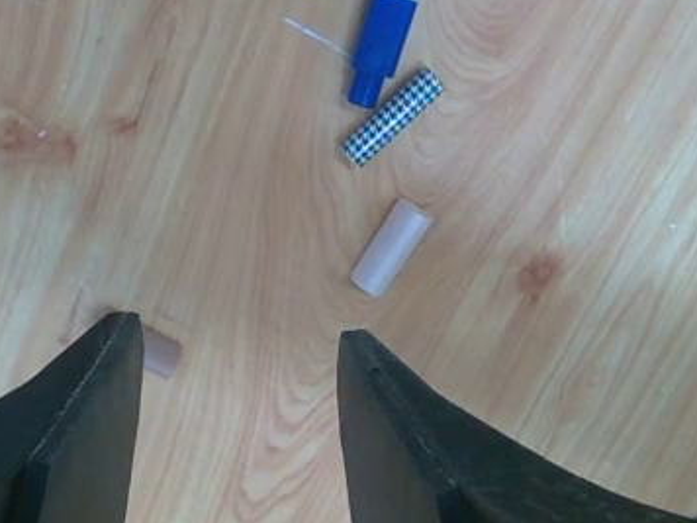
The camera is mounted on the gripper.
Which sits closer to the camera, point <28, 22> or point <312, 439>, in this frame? Point <28, 22> is closest.
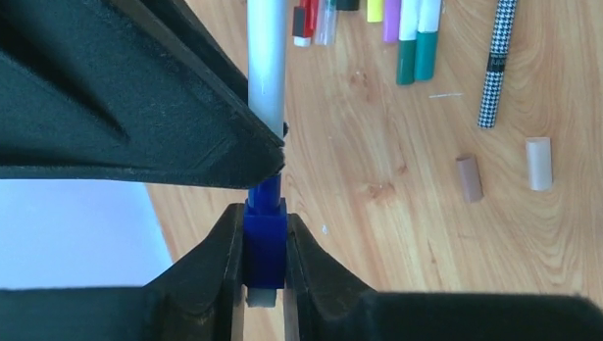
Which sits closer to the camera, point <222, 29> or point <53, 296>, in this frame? Point <53, 296> is closest.
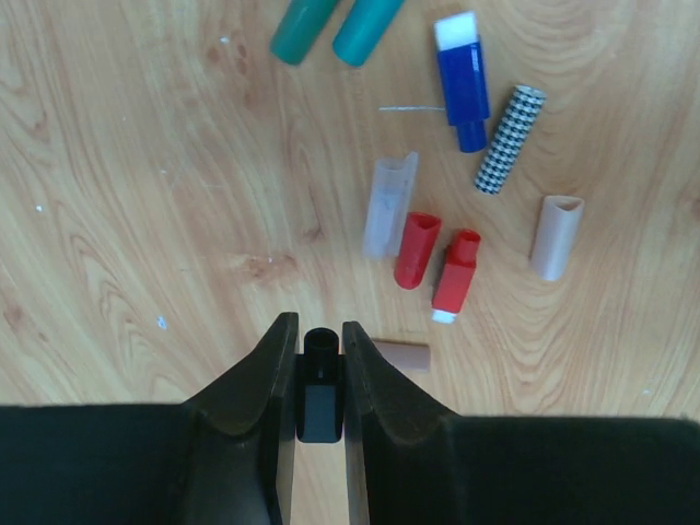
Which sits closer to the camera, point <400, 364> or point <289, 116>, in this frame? Point <289, 116> is closest.
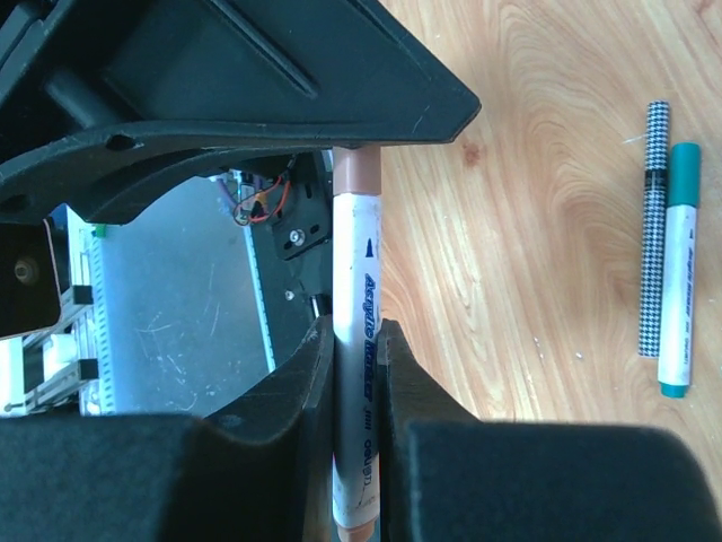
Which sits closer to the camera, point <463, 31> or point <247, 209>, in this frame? Point <463, 31> is closest.
